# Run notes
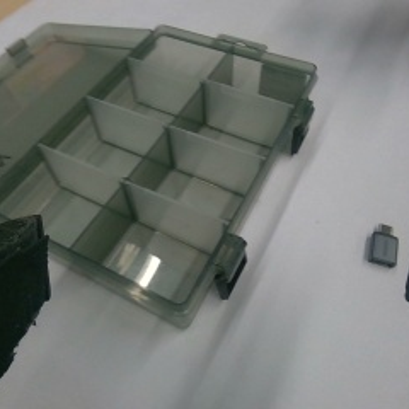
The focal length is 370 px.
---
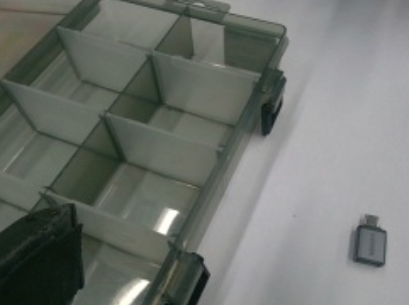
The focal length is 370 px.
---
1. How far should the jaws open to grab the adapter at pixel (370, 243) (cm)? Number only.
1.5
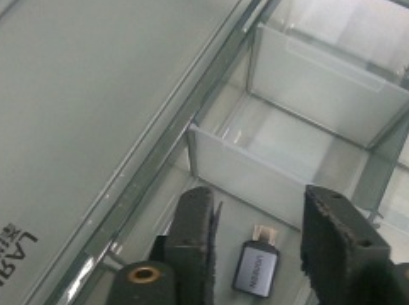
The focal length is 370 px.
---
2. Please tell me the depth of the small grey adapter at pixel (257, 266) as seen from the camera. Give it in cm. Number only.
13.9
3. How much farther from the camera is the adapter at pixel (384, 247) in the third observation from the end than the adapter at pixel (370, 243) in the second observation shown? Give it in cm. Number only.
3.2
